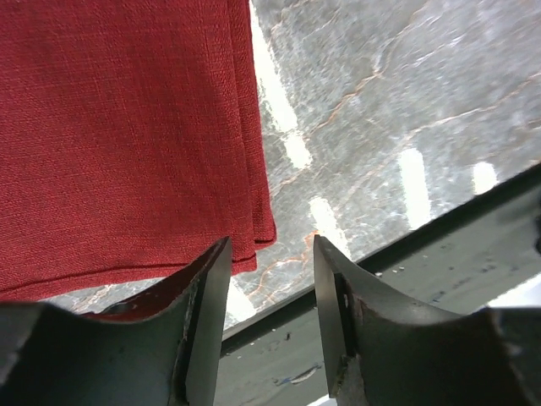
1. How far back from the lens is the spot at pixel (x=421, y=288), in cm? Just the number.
26.7
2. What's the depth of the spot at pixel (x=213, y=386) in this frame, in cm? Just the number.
11.1
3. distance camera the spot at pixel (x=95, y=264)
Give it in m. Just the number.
0.168
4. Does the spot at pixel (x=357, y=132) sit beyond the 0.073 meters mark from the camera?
yes
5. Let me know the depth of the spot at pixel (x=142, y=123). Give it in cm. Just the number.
14.0
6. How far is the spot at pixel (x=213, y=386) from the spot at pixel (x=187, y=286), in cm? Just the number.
4.3
